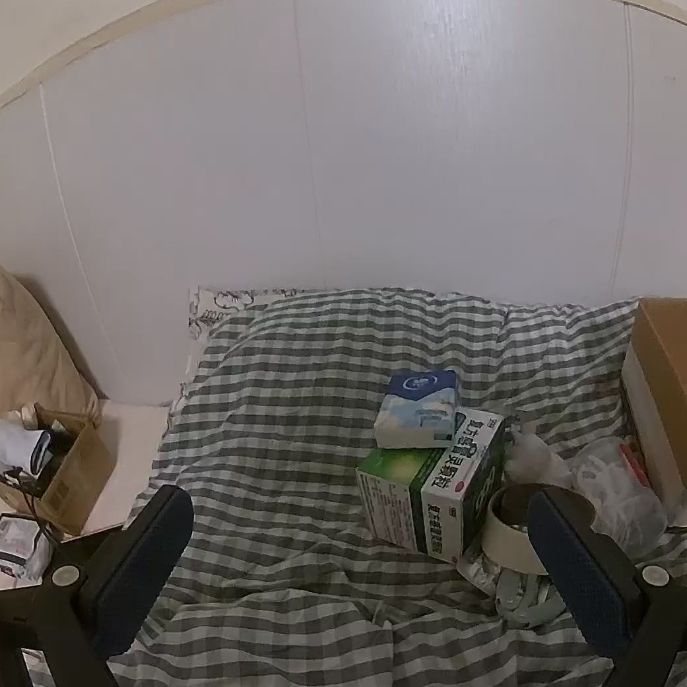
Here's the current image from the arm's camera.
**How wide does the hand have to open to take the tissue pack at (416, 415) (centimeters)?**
5.1cm wide.

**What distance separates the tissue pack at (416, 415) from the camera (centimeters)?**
It's about 25.5cm away.

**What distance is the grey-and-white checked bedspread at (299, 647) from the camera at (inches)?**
Around 7.5in.

